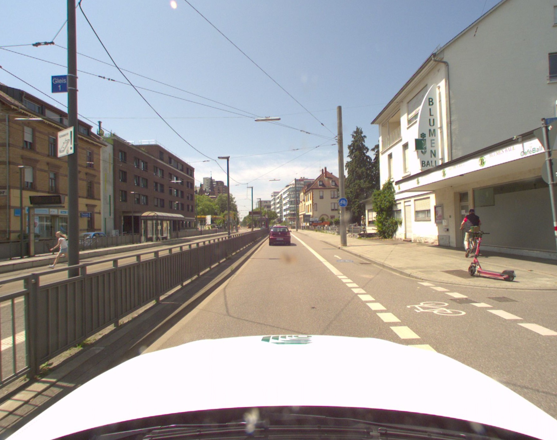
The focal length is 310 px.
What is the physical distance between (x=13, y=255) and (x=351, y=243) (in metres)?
20.0

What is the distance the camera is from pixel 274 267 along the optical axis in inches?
445

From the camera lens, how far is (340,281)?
823 centimetres

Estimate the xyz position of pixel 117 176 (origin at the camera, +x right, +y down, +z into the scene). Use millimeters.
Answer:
(-22867, -6024, 44134)

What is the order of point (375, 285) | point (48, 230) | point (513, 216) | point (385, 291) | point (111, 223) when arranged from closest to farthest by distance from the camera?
1. point (385, 291)
2. point (375, 285)
3. point (513, 216)
4. point (48, 230)
5. point (111, 223)

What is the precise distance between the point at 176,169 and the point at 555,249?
6870 cm

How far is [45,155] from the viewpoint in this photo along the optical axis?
1222 inches

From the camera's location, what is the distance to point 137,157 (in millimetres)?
50642

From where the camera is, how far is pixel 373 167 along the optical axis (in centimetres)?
4621

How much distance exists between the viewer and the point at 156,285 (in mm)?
5669

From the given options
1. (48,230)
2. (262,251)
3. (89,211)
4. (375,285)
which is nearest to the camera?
(375,285)

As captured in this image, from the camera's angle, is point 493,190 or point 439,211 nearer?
point 493,190

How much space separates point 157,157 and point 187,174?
19.8 metres

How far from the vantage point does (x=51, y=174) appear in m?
32.5

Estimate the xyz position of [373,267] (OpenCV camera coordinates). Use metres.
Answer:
(3.52, 1.72, 11.35)

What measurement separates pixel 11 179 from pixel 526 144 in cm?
3531

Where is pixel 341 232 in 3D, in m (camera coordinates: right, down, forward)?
(7.43, 1.44, 36.33)

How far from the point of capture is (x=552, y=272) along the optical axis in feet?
26.0

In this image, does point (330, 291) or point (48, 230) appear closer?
point (330, 291)

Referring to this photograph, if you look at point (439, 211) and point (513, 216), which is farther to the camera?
point (439, 211)

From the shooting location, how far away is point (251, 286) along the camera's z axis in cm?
772

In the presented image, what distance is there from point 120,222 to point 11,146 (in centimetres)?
2355

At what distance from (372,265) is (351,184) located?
3620 centimetres
